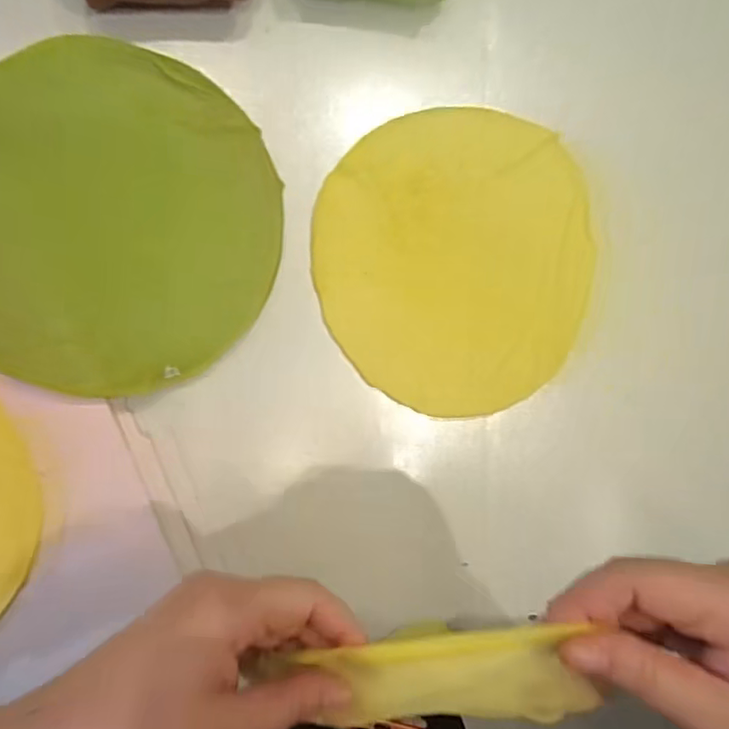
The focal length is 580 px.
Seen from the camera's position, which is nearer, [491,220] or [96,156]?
[96,156]

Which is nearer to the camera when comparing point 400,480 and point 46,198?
point 46,198

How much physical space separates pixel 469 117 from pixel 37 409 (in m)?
0.33

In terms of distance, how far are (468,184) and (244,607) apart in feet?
1.03

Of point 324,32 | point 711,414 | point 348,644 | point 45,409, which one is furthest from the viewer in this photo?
point 711,414

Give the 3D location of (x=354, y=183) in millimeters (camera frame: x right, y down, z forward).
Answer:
(-9, -117, 384)

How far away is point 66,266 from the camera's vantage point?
0.32 meters

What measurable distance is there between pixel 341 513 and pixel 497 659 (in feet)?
0.57

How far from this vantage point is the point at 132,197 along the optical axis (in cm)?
34.2

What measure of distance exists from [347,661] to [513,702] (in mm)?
71

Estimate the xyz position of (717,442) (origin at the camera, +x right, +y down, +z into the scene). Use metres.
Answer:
(0.259, 0.060, 0.475)

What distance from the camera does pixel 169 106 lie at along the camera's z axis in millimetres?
345

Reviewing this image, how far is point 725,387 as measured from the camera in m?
0.48

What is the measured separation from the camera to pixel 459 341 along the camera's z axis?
41.1 centimetres

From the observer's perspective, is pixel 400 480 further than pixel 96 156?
Yes

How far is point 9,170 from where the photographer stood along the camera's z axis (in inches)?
12.10

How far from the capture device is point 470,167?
1.349 feet

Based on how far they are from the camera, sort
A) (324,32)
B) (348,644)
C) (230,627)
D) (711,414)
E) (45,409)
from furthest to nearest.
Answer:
(711,414), (324,32), (45,409), (348,644), (230,627)

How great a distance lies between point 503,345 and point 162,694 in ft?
1.01

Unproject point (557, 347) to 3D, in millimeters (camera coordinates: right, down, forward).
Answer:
(130, -10, 426)

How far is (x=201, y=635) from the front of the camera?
0.20m

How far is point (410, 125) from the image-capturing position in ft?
1.29

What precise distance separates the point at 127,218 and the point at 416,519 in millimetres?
277
